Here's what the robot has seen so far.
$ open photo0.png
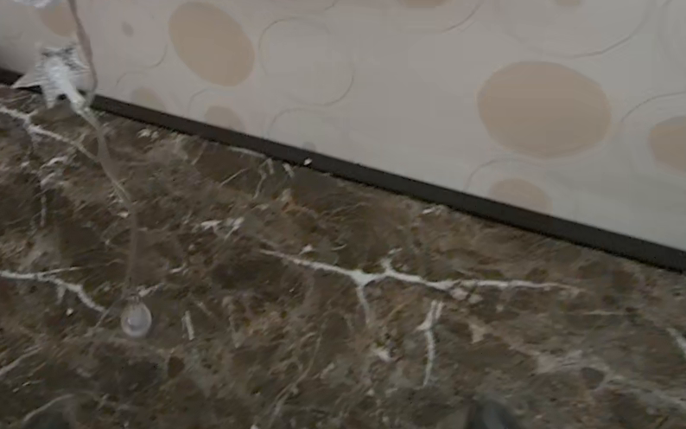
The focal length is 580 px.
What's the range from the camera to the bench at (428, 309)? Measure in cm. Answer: Approx. 53.3 cm
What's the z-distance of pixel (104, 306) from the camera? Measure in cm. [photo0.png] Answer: Approx. 54.0 cm
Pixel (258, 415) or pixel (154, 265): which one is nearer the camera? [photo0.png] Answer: Pixel (258, 415)
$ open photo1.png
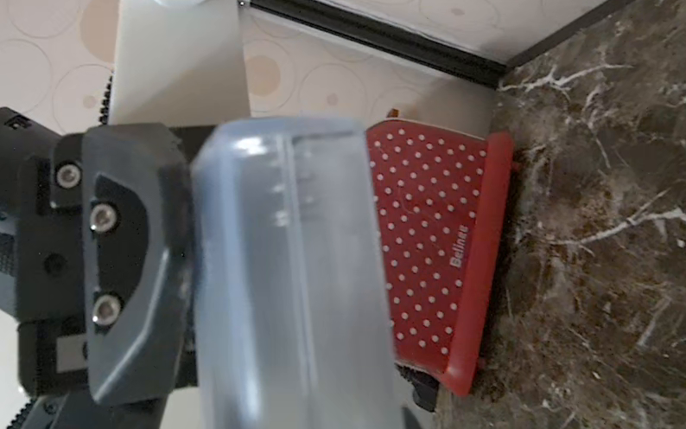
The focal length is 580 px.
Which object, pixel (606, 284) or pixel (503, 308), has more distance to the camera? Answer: Pixel (503, 308)
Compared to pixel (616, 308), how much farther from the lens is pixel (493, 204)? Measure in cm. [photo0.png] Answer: Approx. 8.0 cm
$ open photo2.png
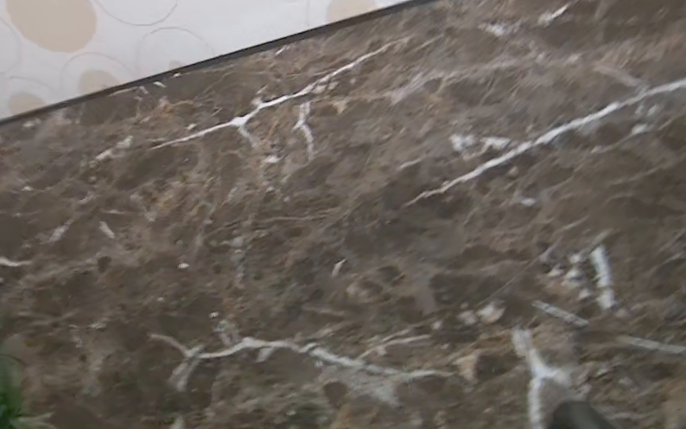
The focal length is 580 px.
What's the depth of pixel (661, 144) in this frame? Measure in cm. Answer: Approx. 43.2 cm
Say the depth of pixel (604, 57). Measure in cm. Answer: Approx. 48.5 cm
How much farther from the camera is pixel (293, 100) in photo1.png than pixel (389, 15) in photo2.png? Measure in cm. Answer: 22.6 cm
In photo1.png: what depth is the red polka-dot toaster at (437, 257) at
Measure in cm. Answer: Approx. 67.6 cm
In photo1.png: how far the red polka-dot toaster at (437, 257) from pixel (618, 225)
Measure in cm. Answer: Approx. 19.9 cm
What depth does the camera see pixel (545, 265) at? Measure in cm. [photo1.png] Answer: Approx. 61.2 cm
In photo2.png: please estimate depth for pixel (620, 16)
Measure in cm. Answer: Approx. 50.3 cm
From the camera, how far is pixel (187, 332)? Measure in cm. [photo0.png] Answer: Approx. 52.5 cm
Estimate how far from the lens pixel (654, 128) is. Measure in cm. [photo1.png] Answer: Approx. 50.5 cm
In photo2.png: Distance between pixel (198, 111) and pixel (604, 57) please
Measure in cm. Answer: Approx. 37.7 cm
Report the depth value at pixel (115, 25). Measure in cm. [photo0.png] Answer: Approx. 62.6 cm
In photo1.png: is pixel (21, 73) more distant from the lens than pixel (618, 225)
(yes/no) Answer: Yes
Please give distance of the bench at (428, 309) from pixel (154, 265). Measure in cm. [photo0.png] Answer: Approx. 25.8 cm
